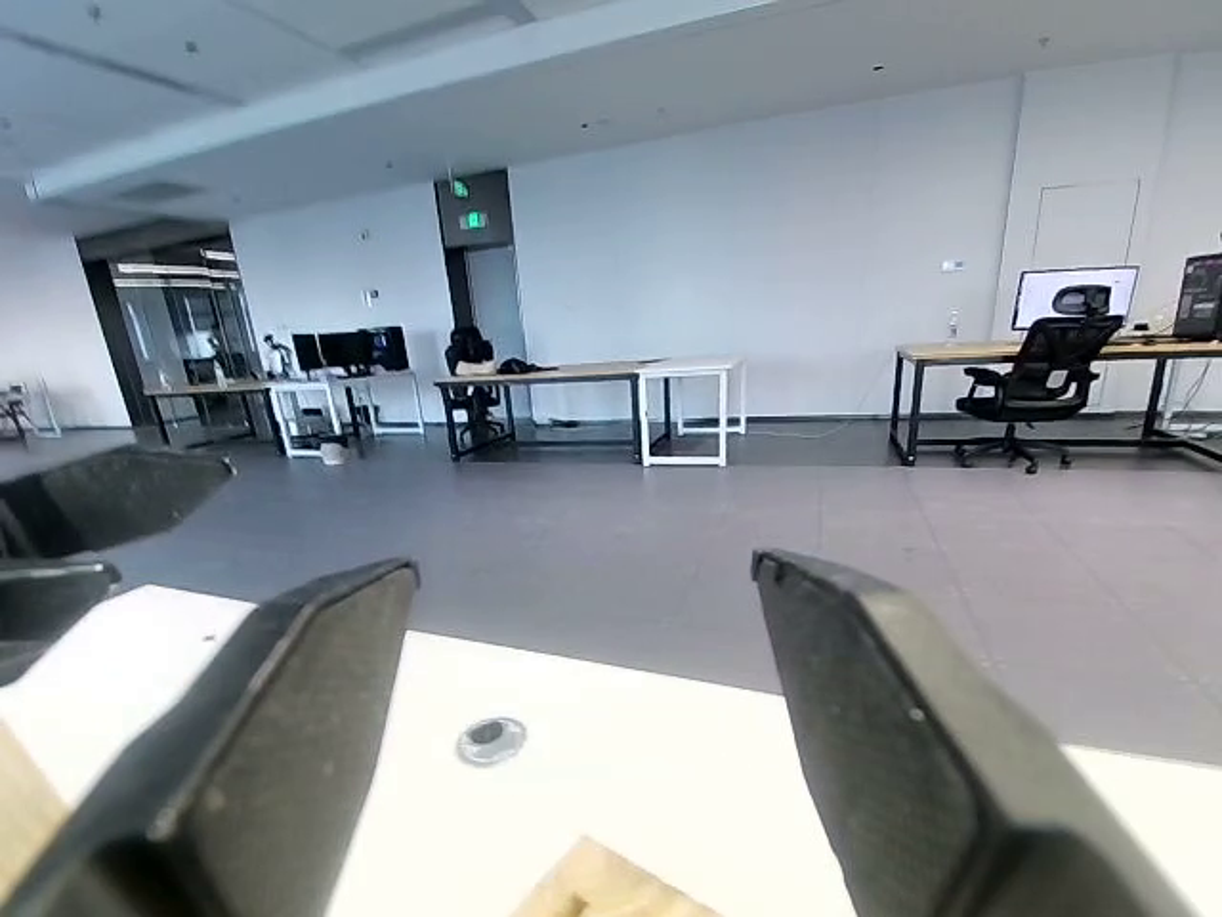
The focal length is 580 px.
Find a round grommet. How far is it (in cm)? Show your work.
Position in the image: (489, 744)
Endpoints: (457, 742), (524, 742)
Size in the image = 524 - 457 = 67 px
Real size ≈ 5.0 cm
Depth = focal length · real size / size in the image = 580 · 5.0 / 67 = 43.3 cm
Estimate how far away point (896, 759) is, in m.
0.064
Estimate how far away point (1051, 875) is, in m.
0.051
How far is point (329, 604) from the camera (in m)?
0.073
